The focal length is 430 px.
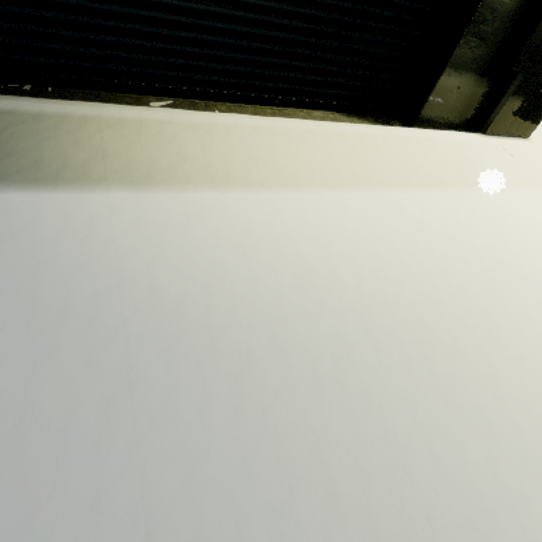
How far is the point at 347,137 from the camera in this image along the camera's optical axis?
180 inches

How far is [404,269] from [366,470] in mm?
1595

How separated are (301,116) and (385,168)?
4.22ft

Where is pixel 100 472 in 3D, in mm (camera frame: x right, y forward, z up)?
(-723, 1902, -839)

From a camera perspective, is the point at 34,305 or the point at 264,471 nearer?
the point at 264,471

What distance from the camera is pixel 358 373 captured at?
8.48ft

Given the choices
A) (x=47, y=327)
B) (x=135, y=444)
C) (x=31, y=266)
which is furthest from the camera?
(x=31, y=266)

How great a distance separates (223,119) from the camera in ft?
13.6

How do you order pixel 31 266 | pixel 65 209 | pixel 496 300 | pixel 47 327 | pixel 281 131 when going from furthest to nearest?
pixel 281 131, pixel 496 300, pixel 65 209, pixel 31 266, pixel 47 327

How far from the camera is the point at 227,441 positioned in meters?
2.13

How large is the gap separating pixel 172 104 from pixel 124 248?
230 cm

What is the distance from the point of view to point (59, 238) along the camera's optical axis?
2646 millimetres

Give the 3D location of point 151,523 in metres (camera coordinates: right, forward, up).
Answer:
(-0.49, 1.85, -1.01)

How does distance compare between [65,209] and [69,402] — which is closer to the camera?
[69,402]

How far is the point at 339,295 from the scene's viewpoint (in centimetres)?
297

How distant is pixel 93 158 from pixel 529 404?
11.3 ft

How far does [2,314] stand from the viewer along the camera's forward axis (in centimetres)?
223

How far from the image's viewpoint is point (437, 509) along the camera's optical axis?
2.20m

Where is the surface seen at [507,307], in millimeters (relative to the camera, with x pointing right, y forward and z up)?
(1822, 3376, -258)

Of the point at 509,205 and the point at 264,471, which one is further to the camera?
the point at 509,205

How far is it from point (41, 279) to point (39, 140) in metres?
1.39

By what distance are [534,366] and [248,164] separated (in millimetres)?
2641

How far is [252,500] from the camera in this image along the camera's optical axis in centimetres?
200
